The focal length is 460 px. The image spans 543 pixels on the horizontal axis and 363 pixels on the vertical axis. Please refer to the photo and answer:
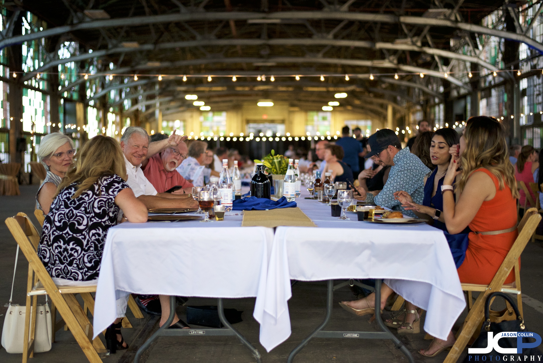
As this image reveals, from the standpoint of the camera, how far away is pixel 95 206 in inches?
84.9

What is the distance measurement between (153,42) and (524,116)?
11.0 metres

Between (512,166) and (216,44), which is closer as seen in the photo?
(512,166)

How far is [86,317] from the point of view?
242 centimetres

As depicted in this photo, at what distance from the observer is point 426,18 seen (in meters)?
11.2

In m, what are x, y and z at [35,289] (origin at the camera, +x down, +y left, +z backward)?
(0.51, 1.12, -2.20)

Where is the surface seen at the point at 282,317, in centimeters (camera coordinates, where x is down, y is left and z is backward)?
(57, -5, -193)

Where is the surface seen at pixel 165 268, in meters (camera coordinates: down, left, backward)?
(0.37, 0.45, -1.99)

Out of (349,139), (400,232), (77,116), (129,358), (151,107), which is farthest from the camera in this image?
(151,107)

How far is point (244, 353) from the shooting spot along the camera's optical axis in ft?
7.97

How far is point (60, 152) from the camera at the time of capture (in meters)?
2.82

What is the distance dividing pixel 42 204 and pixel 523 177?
6.12 metres

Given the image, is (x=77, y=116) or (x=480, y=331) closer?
(x=480, y=331)

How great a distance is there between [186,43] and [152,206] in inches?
469

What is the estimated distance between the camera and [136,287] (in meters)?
2.00

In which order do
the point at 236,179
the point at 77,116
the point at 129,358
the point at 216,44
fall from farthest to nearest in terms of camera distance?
the point at 77,116
the point at 216,44
the point at 236,179
the point at 129,358

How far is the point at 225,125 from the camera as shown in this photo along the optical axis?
1139 inches

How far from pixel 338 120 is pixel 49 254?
1084 inches

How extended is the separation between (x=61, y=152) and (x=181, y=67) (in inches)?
742

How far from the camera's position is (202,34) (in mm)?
16609

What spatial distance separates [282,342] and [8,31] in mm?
12272

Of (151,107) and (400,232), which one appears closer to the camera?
(400,232)

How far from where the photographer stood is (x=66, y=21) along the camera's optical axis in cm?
1392
